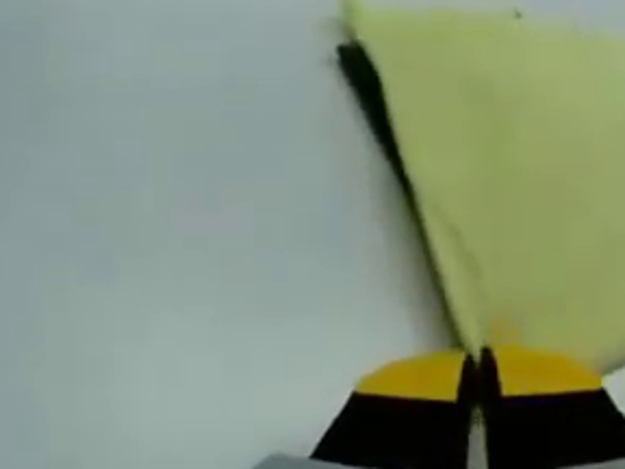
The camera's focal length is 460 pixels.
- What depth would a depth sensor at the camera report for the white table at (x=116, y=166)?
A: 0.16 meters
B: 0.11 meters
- A
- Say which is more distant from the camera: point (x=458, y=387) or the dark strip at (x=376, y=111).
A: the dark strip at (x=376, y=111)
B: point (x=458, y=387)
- A
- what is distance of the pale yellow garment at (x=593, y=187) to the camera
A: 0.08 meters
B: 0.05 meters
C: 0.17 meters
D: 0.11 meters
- C
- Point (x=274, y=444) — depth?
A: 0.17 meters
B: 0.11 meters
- B
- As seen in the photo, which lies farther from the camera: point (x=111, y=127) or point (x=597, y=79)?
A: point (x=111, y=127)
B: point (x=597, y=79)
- B
